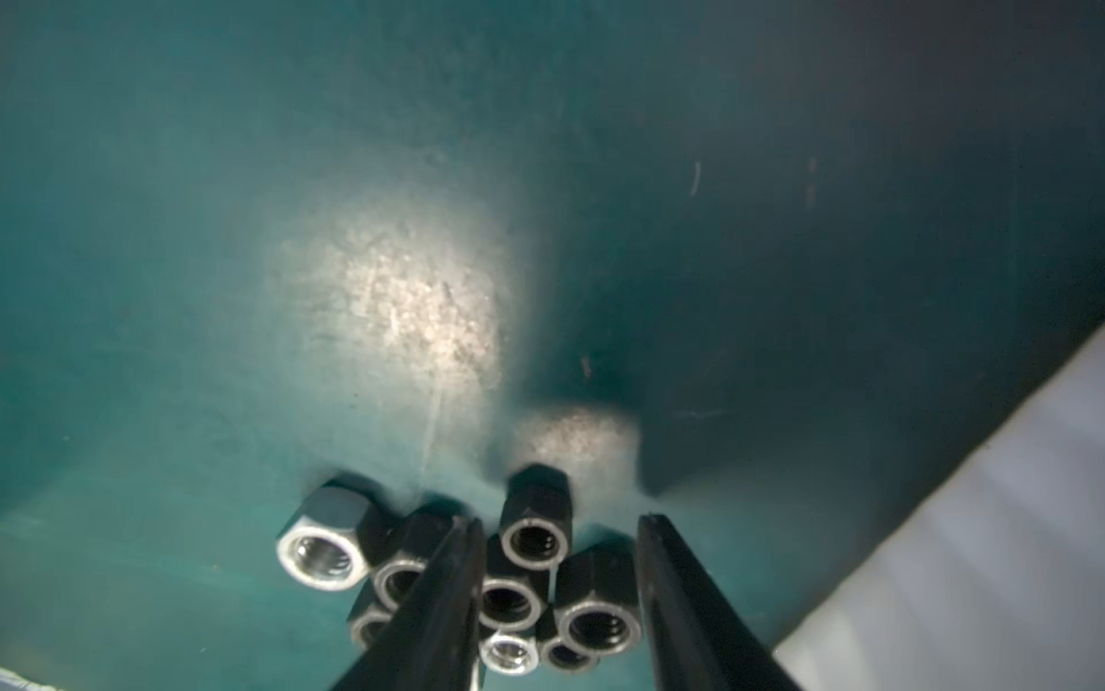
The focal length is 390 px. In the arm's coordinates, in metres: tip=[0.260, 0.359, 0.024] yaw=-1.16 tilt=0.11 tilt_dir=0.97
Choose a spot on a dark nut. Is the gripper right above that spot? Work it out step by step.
Dark nut: pixel (596, 610)
Going straight down, the gripper lands at: (552, 551)
Offset right in the picture ≈ 0.013 m
Offset up in the picture ≈ -0.016 m
Picture right, in the arm's axes = (cos(yaw), sin(yaw)) = (cos(-1.16), sin(-1.16)) = (0.399, -0.917)
Picture up, in the arm's axes = (-sin(yaw), cos(yaw)) = (0.917, 0.399)
Move = offset right × picture right + offset up × picture up = 0.013 × (0.399, -0.917) + (-0.016) × (0.917, 0.399) = (-0.009, -0.018) m
Goal = tip + move = (0.260, 0.359) + (-0.009, -0.018) = (0.251, 0.341) m
Length of the move = √((-0.009)² + (-0.018)²) = 0.02012 m
Lined up (within 0.02 m)? 0.02012 ≥ 0.02, so no
